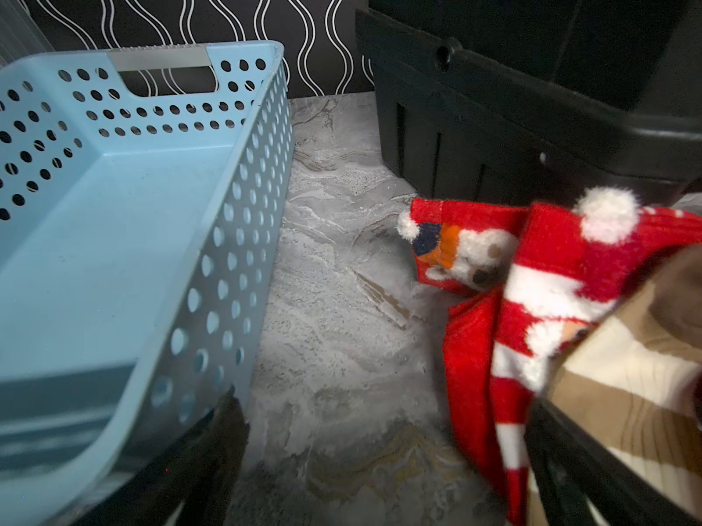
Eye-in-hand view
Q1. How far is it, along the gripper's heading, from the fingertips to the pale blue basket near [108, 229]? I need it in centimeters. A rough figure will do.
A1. approximately 15 cm

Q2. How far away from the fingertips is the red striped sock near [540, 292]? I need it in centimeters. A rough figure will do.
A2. approximately 7 cm

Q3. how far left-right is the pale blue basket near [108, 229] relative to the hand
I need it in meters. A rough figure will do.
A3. left 0.22 m

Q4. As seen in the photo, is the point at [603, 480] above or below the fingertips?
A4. below

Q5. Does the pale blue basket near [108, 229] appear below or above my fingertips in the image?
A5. above

